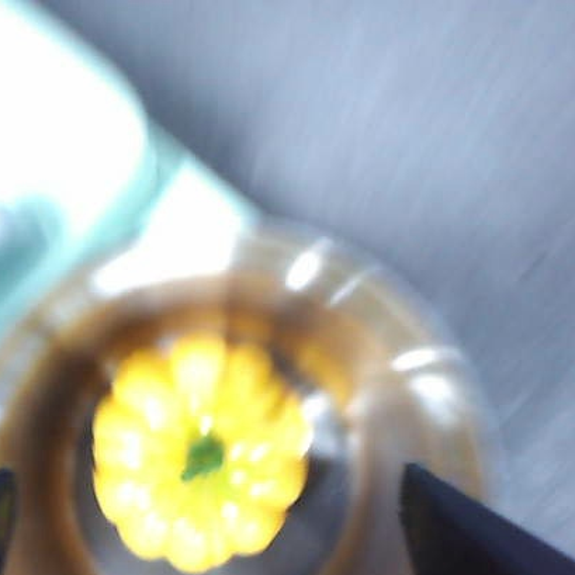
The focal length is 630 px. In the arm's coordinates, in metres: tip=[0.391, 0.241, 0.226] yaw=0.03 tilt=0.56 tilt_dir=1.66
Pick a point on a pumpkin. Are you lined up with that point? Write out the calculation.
Pumpkin: pixel (198, 466)
Going straight down, the gripper lands at: (216, 475)
Error right in the picture ≈ -0.006 m
Error up in the picture ≈ 0.003 m
Picture right, in the arm's axes = (cos(yaw), sin(yaw)) = (cos(0.03), sin(0.03)) = (1.000, 0.030)
Picture up, in the arm's axes = (-sin(yaw), cos(yaw)) = (-0.030, 1.000)
Move = error right · picture right + error up · picture up = -0.006 · (1.000, 0.030) + 0.003 · (-0.030, 1.000) = (-0.006, 0.003) m
Target = tip + move = (0.391, 0.241) + (-0.006, 0.003) = (0.385, 0.244) m
Distance to move = √((-0.006)² + 0.003²) = 0.007 m
Lined up (within 0.02 m)? 0.007 < 0.02, so yes
